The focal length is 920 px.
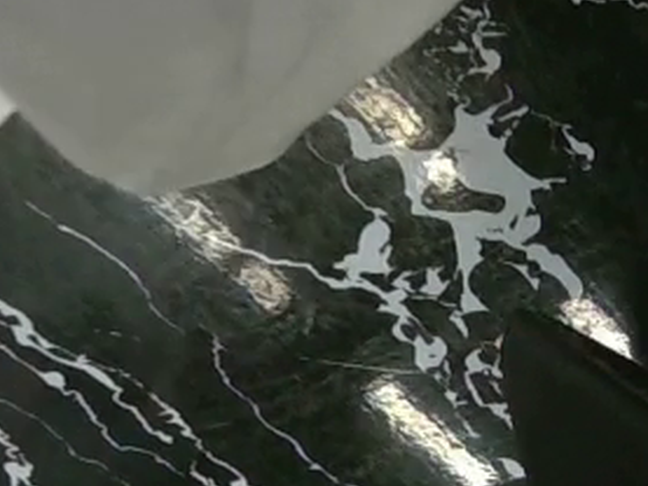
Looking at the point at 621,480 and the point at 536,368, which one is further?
the point at 536,368

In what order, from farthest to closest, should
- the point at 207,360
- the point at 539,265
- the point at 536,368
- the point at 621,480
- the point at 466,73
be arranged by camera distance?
the point at 207,360 → the point at 539,265 → the point at 466,73 → the point at 536,368 → the point at 621,480

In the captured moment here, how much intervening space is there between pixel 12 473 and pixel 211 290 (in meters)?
0.125

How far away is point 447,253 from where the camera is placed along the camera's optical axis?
216 millimetres

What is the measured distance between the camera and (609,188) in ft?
0.649

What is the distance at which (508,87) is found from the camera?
0.612 ft

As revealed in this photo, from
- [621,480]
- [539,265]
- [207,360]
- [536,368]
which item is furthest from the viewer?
[207,360]

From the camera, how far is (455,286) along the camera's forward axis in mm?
222

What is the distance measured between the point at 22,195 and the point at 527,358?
0.138 m

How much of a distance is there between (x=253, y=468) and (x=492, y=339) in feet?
0.305

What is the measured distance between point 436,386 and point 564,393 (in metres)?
0.121

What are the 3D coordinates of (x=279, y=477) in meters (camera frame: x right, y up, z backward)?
(-0.014, -0.072, -0.283)

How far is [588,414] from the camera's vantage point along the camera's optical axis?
0.385 ft

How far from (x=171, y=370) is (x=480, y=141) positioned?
0.377ft

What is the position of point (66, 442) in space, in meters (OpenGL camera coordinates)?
(-0.083, -0.064, -0.291)

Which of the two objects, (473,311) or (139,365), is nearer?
(473,311)

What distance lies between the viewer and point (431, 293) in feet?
0.738

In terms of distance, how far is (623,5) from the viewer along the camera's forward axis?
172mm

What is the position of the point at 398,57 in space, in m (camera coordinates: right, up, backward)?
(0.015, 0.038, -0.186)

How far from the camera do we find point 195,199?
21.8cm

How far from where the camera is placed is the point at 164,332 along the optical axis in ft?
0.819

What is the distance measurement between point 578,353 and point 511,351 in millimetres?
28
